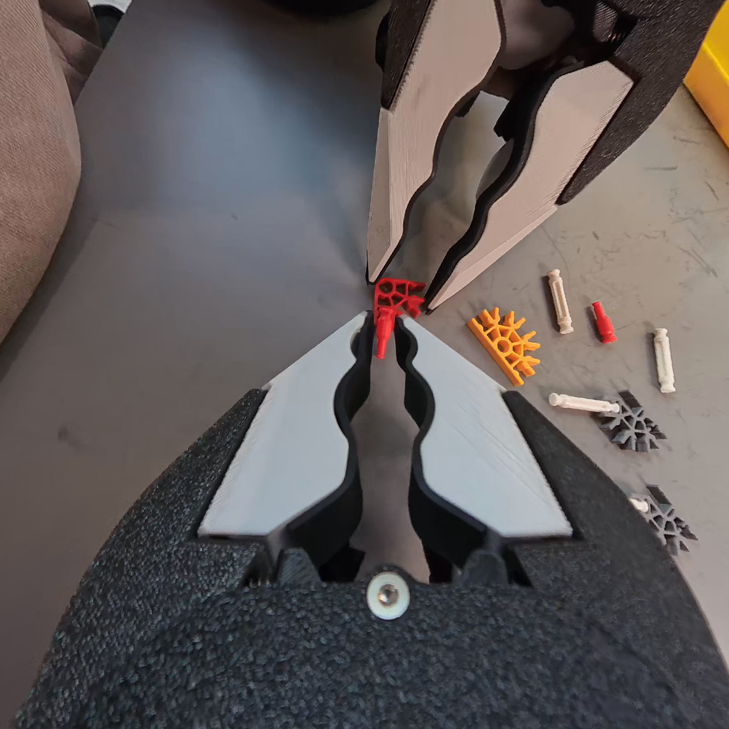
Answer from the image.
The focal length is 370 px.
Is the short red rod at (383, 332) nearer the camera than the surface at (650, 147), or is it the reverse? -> The short red rod at (383, 332).
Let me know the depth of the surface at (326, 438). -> About 83 mm.
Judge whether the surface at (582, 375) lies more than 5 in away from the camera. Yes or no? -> Yes.
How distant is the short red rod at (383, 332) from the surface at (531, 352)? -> They're about 76 mm apart.
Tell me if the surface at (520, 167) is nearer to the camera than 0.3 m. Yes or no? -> Yes.
